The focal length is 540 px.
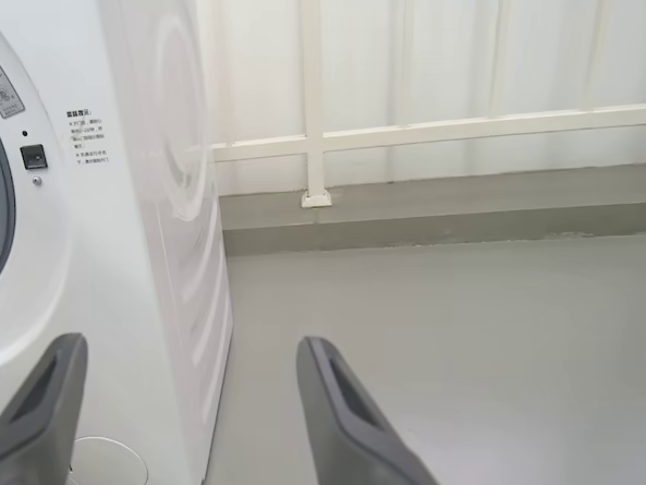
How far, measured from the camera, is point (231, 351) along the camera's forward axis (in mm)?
933

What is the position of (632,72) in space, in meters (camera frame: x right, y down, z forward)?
(0.599, -0.338, 1.278)

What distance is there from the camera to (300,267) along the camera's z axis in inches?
47.87

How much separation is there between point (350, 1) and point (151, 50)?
821mm

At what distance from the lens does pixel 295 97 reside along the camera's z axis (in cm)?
129.1

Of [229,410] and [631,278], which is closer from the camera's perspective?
[229,410]

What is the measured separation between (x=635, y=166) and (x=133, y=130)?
4.233ft

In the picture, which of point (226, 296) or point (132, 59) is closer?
point (132, 59)

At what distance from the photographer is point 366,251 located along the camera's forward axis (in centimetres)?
127.3

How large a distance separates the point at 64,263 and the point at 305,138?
2.913ft

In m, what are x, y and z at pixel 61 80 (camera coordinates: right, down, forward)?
(-0.202, -0.130, 0.396)

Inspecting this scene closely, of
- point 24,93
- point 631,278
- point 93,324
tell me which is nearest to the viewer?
point 24,93

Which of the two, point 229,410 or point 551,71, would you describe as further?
point 551,71

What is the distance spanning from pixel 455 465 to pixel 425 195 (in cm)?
76.2

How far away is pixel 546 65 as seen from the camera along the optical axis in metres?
1.27

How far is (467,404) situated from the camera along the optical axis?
81.7cm

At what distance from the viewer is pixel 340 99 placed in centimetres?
131.0

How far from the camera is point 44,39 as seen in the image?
0.38m

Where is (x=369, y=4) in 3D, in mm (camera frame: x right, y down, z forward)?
(91, -501, 1226)

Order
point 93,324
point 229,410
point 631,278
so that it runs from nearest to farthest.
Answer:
point 93,324 < point 229,410 < point 631,278

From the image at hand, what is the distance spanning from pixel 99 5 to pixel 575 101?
115.0 cm

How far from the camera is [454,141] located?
55.82 inches

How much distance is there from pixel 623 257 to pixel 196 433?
92.5 centimetres
